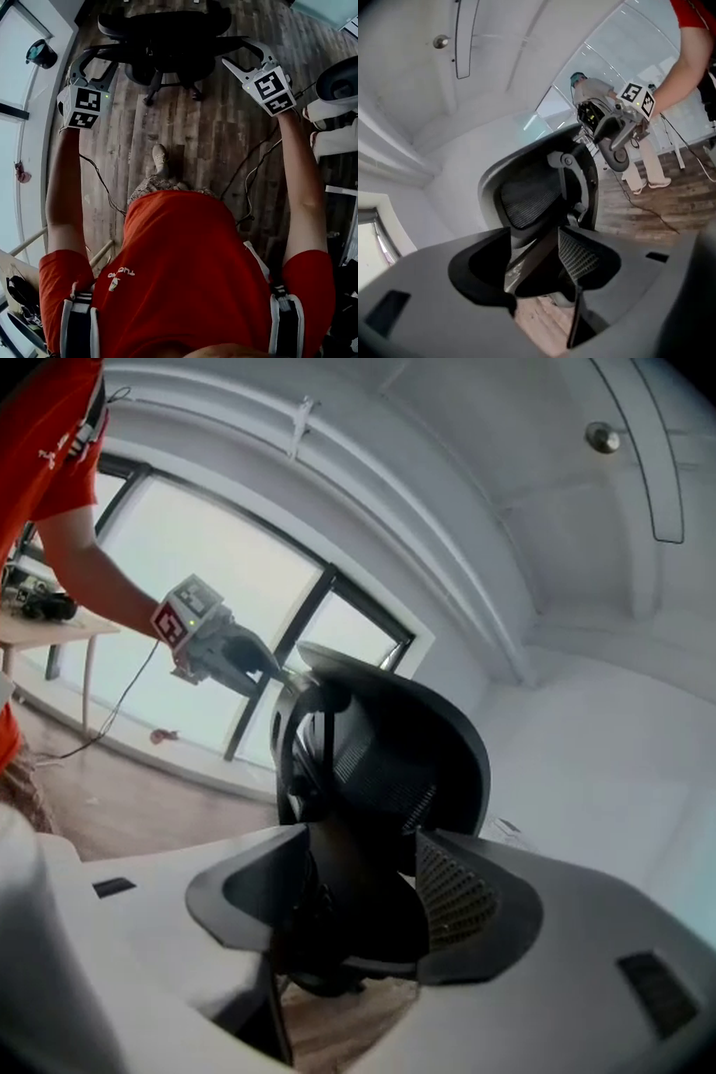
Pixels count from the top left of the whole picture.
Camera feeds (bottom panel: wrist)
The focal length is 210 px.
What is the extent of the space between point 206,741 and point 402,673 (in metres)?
1.791

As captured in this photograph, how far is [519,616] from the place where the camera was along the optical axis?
76.06 inches

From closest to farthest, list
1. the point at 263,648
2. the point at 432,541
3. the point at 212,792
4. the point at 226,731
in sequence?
the point at 263,648
the point at 432,541
the point at 212,792
the point at 226,731

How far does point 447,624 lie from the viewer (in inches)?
67.35

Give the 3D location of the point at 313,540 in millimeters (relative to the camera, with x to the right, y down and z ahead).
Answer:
(-301, -1189, 1178)

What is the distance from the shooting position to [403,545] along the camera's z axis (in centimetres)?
117.0

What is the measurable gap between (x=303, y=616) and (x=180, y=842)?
1.638 m

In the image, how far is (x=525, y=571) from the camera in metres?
1.735

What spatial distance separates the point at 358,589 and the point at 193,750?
72.63 inches

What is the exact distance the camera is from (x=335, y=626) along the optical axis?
1734 mm

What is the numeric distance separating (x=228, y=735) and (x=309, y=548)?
156.8cm

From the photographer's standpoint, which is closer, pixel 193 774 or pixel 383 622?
pixel 193 774

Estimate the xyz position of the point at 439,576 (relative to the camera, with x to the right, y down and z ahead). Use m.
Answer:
(0.558, -0.955, 1.243)

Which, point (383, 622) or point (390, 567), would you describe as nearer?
point (390, 567)

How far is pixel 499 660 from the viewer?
181.9cm

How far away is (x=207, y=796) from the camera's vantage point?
1.234m

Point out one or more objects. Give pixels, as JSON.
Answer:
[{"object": "large window", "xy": [192, 570]}, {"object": "light table", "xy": [45, 626]}]

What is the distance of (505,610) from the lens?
5.873ft
